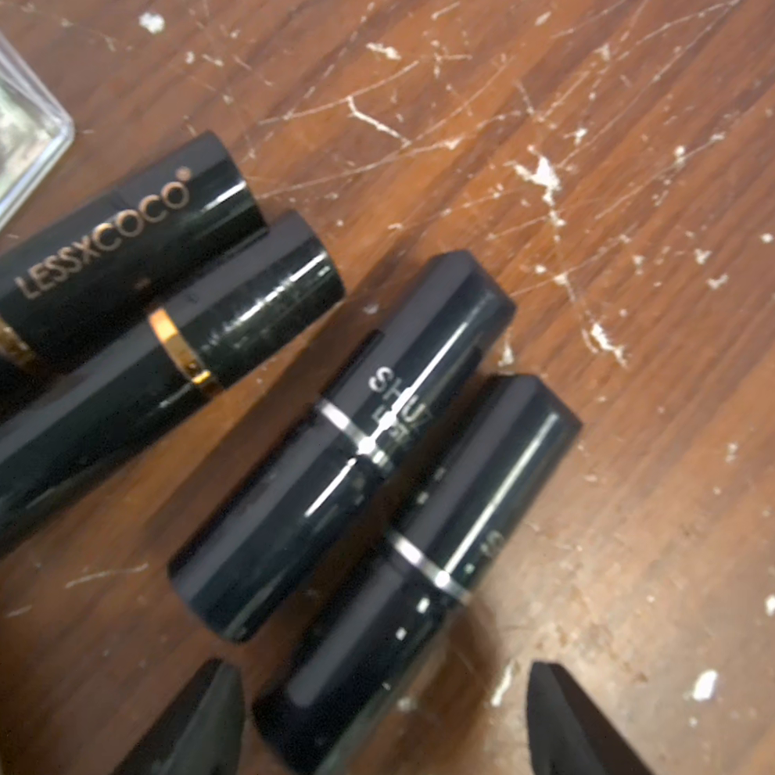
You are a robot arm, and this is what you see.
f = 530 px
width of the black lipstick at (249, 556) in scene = 1.8 cm
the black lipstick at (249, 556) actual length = 7.6 cm
